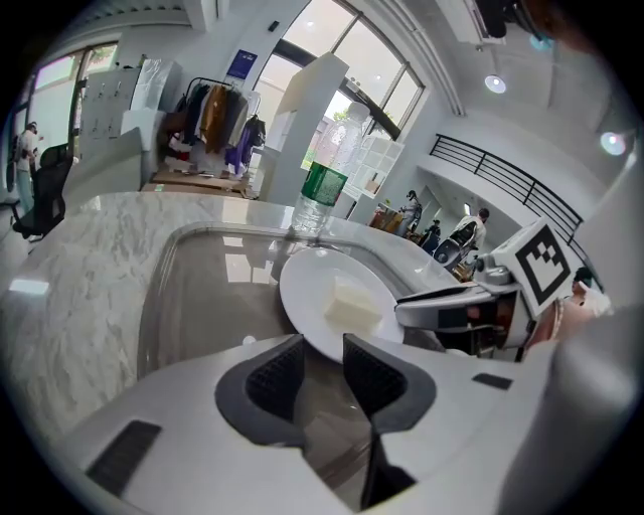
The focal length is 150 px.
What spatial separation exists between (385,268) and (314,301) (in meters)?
0.227

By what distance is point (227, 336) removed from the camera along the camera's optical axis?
9.1cm

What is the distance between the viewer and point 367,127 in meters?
2.786

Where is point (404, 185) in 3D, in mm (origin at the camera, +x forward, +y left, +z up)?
(4000, -2406, 2149)

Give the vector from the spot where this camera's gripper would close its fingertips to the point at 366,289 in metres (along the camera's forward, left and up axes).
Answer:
(0.053, -0.040, 0.017)

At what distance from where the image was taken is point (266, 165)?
5.135 feet

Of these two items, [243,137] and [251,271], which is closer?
[251,271]

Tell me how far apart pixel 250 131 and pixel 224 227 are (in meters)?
2.462

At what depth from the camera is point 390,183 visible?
255.3 cm

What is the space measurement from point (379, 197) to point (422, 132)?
286.8 cm

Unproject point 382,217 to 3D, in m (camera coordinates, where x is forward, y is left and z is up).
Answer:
(3.741, -1.538, 1.023)

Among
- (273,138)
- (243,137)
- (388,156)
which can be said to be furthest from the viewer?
(388,156)

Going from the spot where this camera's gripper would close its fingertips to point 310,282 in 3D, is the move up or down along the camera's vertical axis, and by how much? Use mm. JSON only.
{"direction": "up", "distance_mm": 29}

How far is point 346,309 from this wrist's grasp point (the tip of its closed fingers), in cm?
2.5

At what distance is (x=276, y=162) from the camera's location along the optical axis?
1.286 metres

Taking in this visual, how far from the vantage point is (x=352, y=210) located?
2557 millimetres

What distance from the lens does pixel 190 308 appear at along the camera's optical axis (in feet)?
0.297

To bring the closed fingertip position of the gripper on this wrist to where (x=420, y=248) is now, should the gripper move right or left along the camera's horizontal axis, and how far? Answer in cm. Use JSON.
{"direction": "right", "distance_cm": 49.8}

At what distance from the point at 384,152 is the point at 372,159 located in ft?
0.903

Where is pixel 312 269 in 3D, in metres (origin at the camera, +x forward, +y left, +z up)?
(0.153, 0.012, -0.013)

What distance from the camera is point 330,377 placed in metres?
0.099

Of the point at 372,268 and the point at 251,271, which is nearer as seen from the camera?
the point at 251,271

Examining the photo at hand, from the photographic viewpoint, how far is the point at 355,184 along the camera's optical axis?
2992 mm

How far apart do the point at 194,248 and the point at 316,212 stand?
0.174 meters

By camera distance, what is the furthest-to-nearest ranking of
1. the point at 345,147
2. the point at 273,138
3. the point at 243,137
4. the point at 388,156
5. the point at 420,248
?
1. the point at 388,156
2. the point at 243,137
3. the point at 273,138
4. the point at 420,248
5. the point at 345,147

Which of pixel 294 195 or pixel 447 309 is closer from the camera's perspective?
pixel 447 309

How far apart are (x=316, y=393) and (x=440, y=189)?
6720 millimetres
